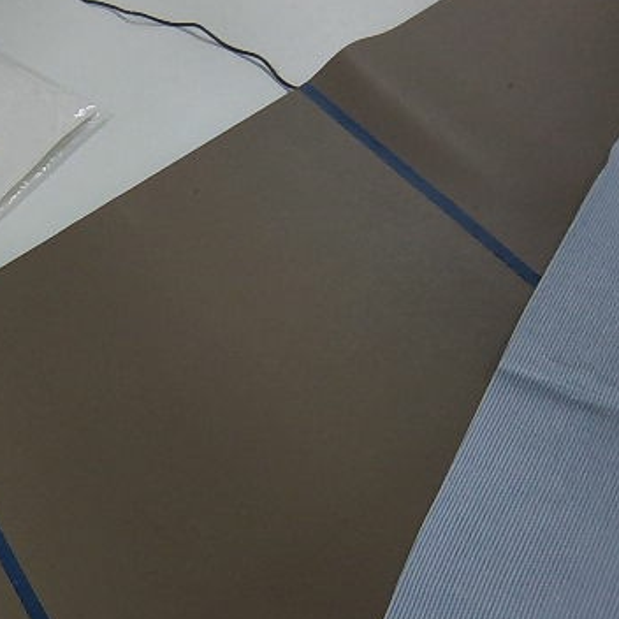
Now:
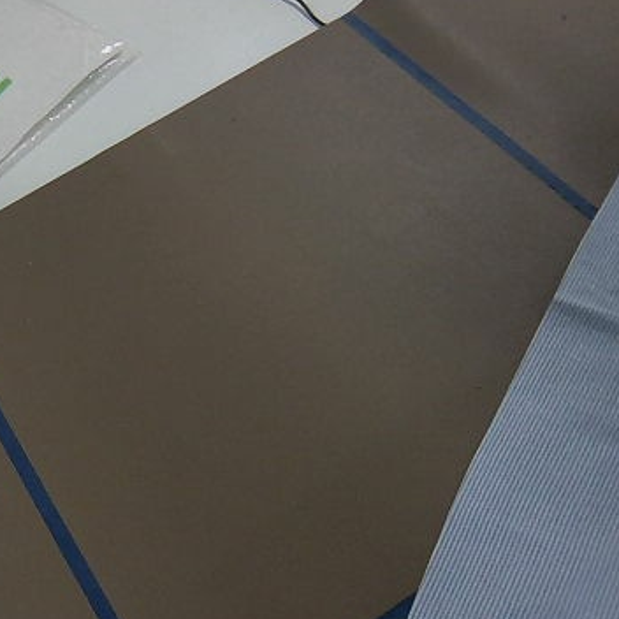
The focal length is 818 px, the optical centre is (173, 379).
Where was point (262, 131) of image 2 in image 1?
[223, 202]
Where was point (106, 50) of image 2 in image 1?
[79, 113]
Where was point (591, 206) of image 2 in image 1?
[535, 274]
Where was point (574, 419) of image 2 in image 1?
[516, 486]
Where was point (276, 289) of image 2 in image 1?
[236, 360]
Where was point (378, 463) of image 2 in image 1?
[332, 531]
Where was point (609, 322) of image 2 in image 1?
[550, 390]
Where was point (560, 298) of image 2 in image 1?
[504, 366]
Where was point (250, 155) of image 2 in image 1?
[212, 227]
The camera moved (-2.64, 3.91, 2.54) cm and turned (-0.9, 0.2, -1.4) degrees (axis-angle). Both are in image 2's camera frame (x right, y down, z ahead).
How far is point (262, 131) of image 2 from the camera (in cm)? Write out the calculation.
Same point in image 1: (223, 202)
Lens distortion: small
Corrected for the turn = (223, 202) rotated by (0.9, -0.2, 1.4) degrees = (225, 190)
Disparity in y = 190 - 131 = 59 px
Pixels from centre = 190 - 379 = -189 px
Depth = (focal length * move down - pixels from centre * move ahead) / disparity = (818 * 3.91 - (-189) * 2.54) / 59 = (3198.38 - (-480.06)) / 59 = 3678.44 / 59 = 62.3 cm
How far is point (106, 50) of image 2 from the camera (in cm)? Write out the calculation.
Same point in image 1: (79, 113)
Lens distortion: small
Corrected for the turn = (79, 113) rotated by (0.9, -0.2, 1.4) degrees = (82, 96)
Disparity in y = 96 - 50 = 46 px
Pixels from centre = 96 - 379 = -283 px
Depth = (focal length * move down - pixels from centre * move ahead) / disparity = (818 * 3.91 - (-283) * 2.54) / 46 = (3198.38 - (-718.82)) / 46 = 3917.2 / 46 = 85.2 cm
